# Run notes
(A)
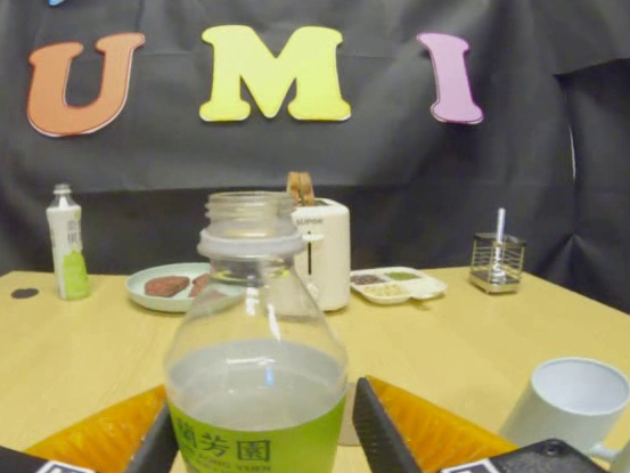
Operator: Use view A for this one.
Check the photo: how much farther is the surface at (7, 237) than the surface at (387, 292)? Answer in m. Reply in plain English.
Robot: Estimated 0.10 m.
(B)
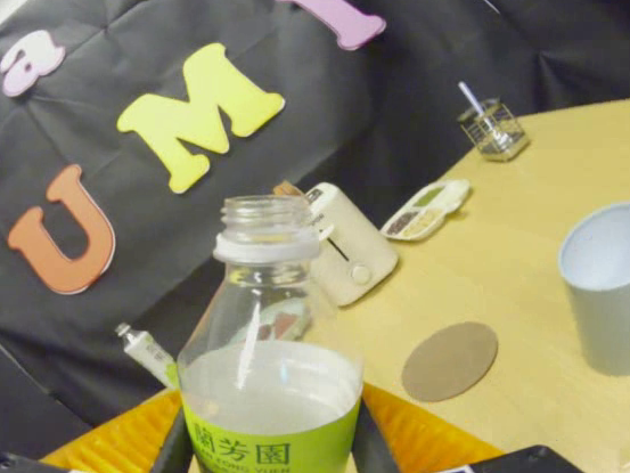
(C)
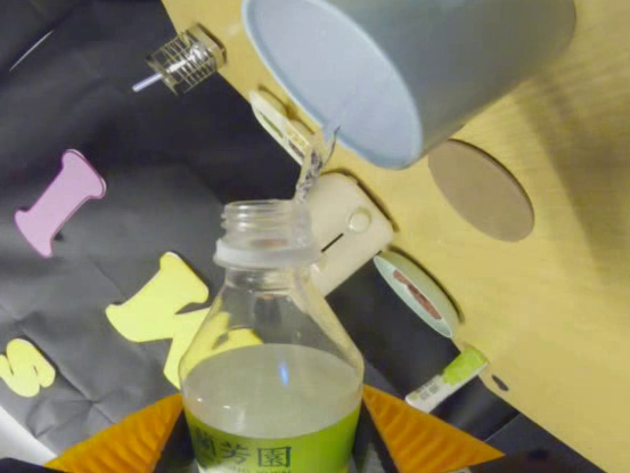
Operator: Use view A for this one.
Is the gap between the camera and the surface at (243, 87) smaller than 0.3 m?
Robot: No
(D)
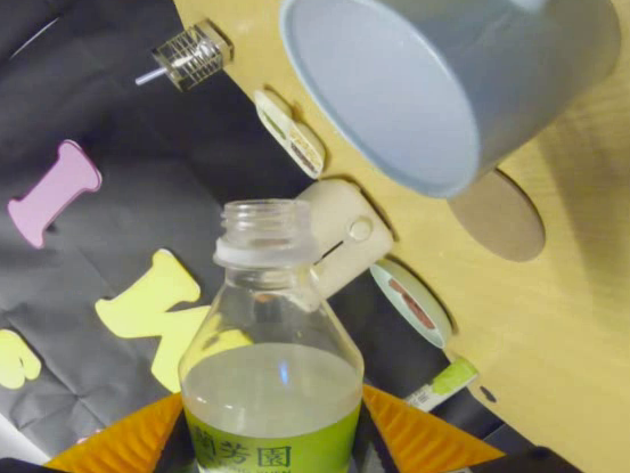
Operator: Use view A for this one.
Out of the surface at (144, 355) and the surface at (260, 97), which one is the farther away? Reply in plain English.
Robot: The surface at (260, 97) is the more distant one.
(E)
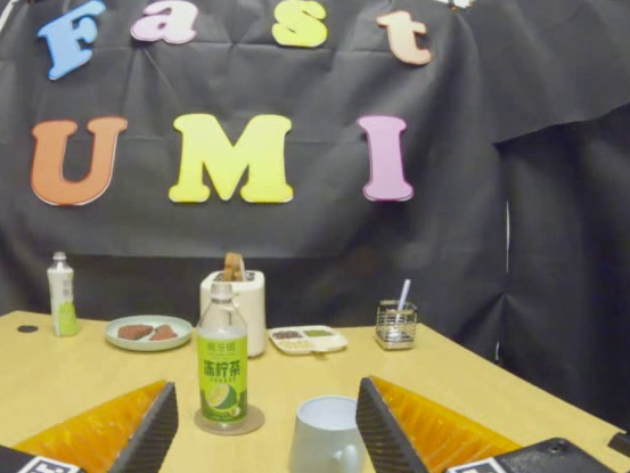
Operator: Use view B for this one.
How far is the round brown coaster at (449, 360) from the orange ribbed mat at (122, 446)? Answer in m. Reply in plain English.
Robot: ~0.30 m
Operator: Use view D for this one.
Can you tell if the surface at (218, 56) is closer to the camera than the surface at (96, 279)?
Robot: Yes
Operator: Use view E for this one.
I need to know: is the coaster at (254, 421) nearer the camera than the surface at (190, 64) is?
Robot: Yes
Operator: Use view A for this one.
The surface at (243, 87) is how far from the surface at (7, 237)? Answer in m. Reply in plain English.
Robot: Best guess: 0.72 m.
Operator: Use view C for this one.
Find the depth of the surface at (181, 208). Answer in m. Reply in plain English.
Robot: Approximately 0.77 m.
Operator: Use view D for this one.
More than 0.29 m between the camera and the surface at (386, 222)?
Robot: Yes
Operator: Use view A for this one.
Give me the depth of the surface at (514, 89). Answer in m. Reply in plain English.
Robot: Approximately 0.86 m.
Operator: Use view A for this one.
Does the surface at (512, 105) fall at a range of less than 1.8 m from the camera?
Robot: Yes
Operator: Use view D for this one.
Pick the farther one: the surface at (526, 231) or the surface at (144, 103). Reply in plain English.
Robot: The more distant is the surface at (144, 103).
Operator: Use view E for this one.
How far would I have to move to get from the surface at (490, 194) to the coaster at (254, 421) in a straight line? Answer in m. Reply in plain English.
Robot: Looks like 1.04 m.
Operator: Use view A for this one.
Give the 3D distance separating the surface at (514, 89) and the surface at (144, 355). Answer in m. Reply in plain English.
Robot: About 1.12 m.
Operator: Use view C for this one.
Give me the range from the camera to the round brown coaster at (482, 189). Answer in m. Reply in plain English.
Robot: The round brown coaster at (482, 189) sits about 0.26 m away.
